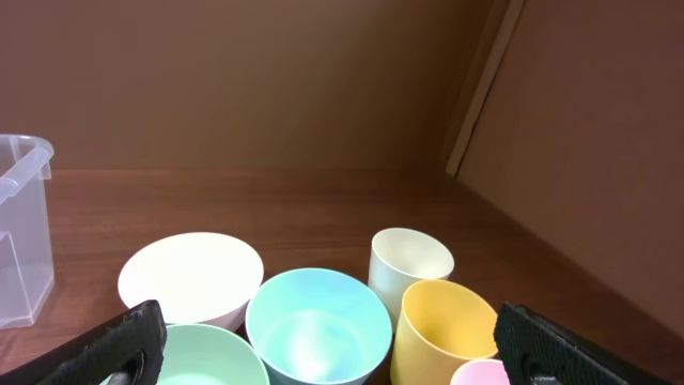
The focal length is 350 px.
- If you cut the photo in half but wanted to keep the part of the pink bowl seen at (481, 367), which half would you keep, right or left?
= right
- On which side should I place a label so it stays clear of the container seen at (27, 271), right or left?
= right
